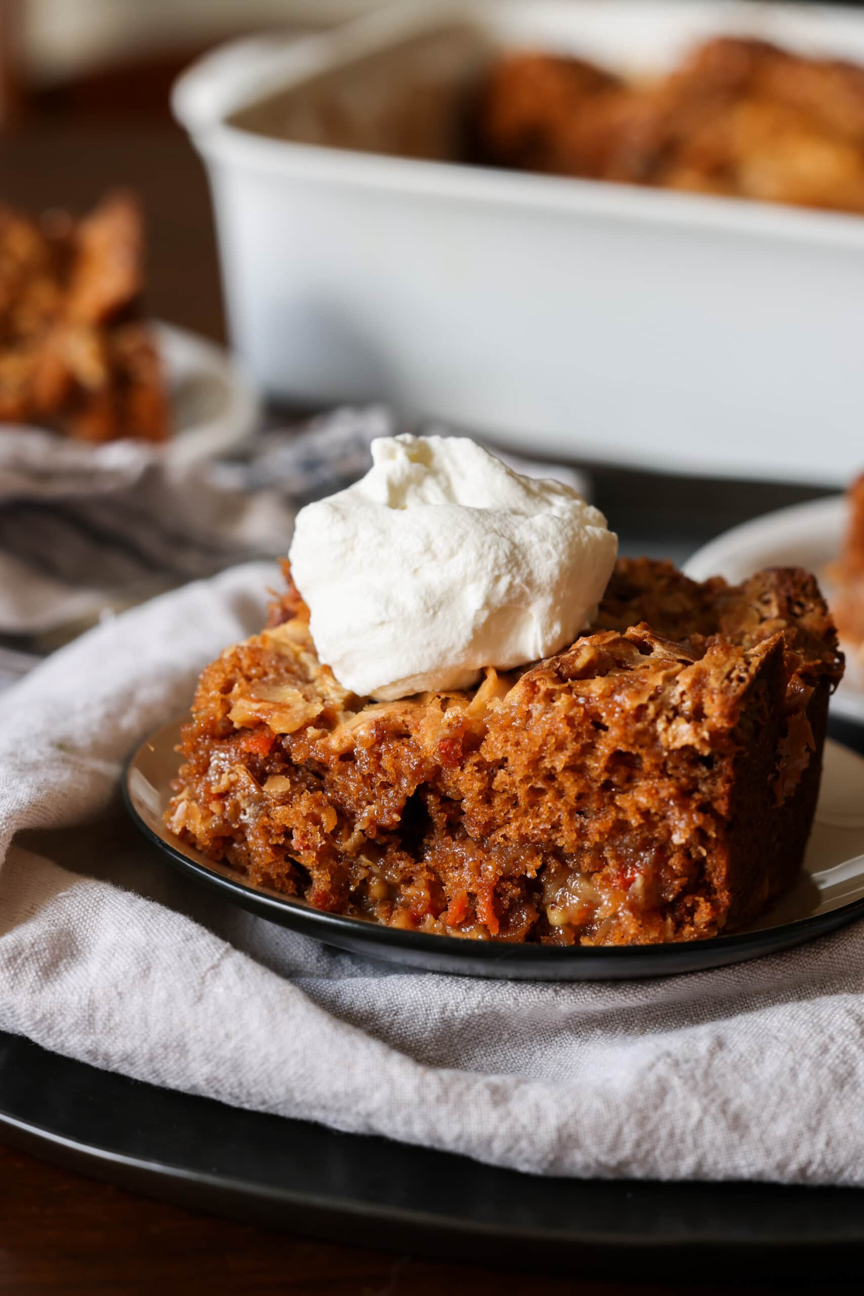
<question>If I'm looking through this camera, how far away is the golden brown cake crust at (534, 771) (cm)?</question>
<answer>It's about 32.8 centimetres away.</answer>
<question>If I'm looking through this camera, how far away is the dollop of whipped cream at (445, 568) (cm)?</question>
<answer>It's about 33.9 centimetres away.</answer>
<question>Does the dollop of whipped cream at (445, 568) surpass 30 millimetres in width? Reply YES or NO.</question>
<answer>YES</answer>
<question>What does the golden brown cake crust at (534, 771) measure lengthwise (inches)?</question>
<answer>Around 3.8 inches long.</answer>
